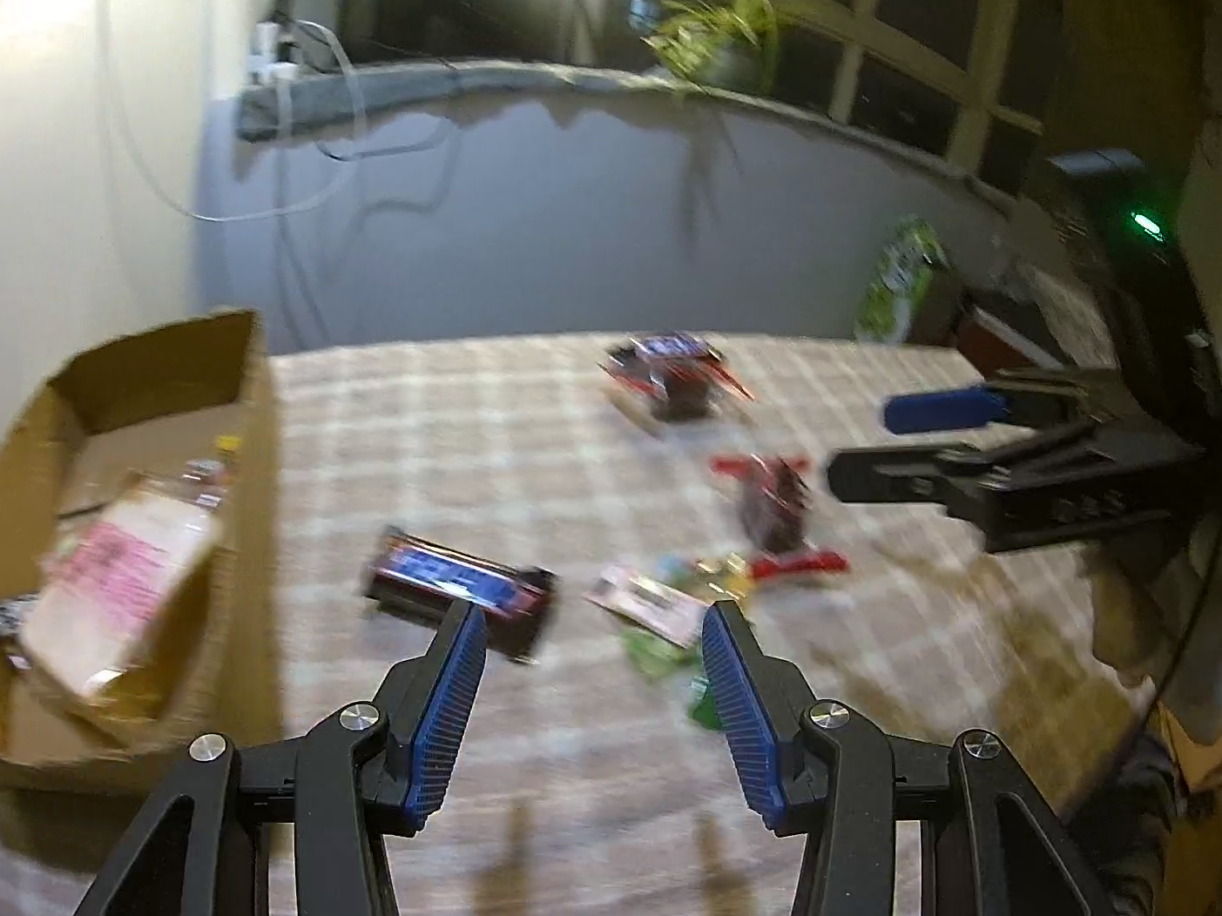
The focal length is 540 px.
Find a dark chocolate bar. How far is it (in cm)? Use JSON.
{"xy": [418, 578], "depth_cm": 19.9}
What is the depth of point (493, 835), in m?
0.15
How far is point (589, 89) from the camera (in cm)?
58.6
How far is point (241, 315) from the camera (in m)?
0.26
